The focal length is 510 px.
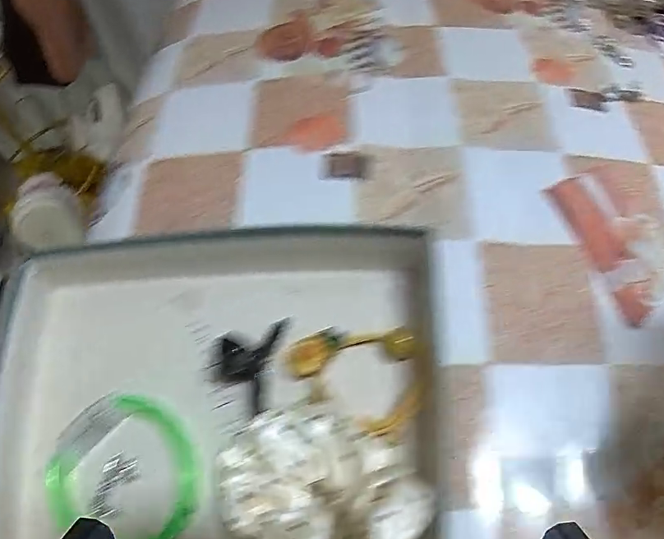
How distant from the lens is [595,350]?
8.84 inches

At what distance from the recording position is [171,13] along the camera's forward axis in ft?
1.321

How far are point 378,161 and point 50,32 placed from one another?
0.611 m

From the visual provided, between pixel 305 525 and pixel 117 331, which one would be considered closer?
pixel 305 525

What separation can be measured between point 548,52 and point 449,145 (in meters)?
0.137

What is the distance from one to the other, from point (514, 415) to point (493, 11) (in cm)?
31.9

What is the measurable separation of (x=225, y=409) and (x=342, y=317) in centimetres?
6.9

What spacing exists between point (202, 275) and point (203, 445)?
8.7 centimetres

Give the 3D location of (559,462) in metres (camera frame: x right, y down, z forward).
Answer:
(0.104, 0.083, 0.200)

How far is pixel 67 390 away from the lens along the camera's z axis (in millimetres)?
232

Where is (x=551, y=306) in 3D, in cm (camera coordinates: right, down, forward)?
(11.0, 1.5, 23.7)

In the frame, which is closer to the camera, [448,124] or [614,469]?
[614,469]

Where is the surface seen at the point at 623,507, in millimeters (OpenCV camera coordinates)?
(136, 102, 186)

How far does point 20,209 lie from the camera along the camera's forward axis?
73.0 cm

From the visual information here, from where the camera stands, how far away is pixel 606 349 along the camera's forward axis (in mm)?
224

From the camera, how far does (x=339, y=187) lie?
0.916ft

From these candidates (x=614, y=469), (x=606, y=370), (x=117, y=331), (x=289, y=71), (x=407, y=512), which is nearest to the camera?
(x=407, y=512)

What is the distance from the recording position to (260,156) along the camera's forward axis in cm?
29.5

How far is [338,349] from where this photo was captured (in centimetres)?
22.8

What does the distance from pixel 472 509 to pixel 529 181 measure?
0.182 meters

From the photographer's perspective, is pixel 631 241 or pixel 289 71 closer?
pixel 631 241

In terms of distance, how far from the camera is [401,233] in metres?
0.224

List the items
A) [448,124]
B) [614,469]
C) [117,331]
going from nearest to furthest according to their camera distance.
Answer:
[614,469] < [117,331] < [448,124]
